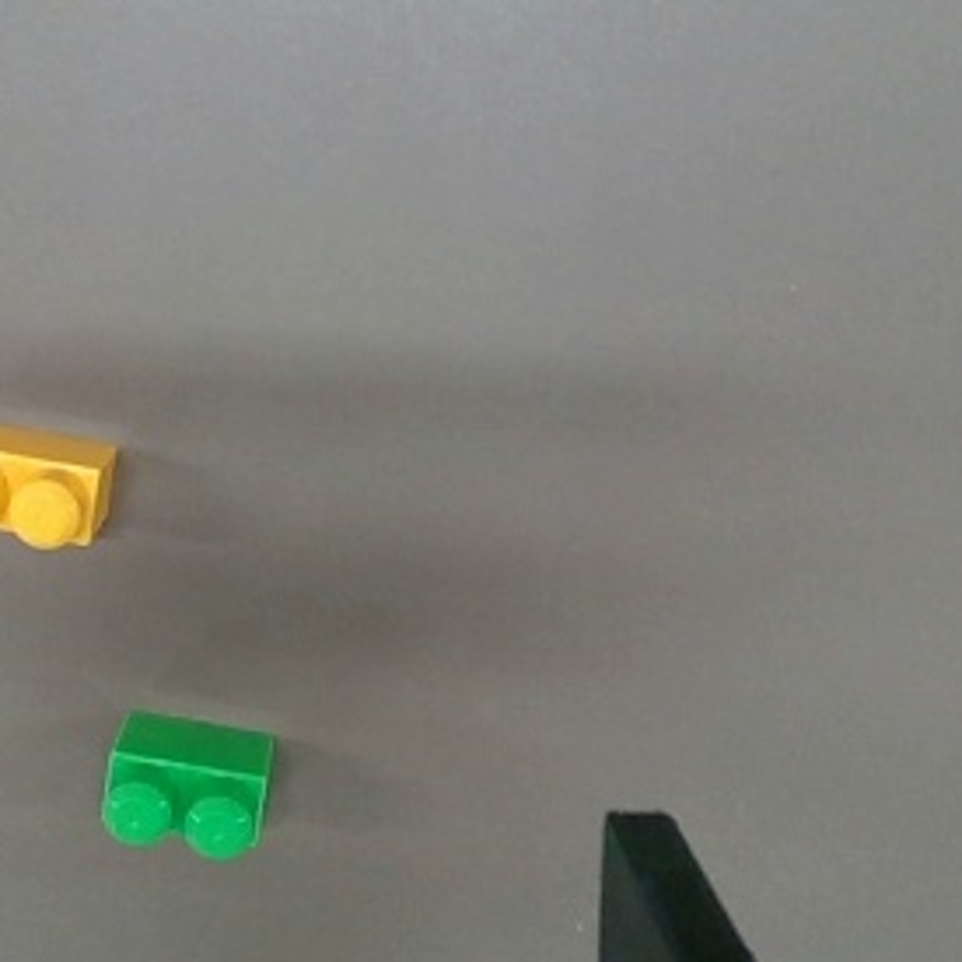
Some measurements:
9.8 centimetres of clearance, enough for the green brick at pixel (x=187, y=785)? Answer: Yep.
